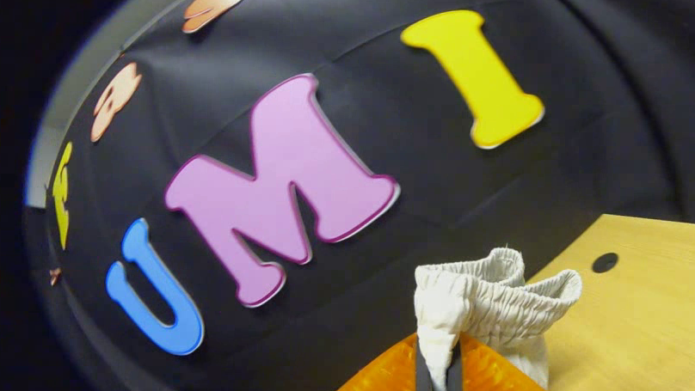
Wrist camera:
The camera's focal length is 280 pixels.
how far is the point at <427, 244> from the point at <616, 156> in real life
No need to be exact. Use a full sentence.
From the point at <616, 156> to the point at <427, 244> it is 52 cm.

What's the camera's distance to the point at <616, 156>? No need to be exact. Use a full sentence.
The depth of the point at <616, 156> is 41 cm.

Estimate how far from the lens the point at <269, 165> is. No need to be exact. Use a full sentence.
Along the camera's viewing axis, the point at <269, 165> is 48 cm out.

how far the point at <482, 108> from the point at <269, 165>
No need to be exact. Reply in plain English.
Straight-line distance, the point at <482, 108> to the point at <269, 165>: 40 cm.

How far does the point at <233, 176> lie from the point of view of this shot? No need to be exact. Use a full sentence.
The point at <233, 176> has a depth from the camera of 49 cm.

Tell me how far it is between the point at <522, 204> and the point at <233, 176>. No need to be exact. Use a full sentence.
The vector from the point at <522, 204> to the point at <233, 176> has a length of 55 cm.

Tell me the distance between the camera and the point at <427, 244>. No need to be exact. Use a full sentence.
The z-distance from the camera to the point at <427, 244> is 46 cm.

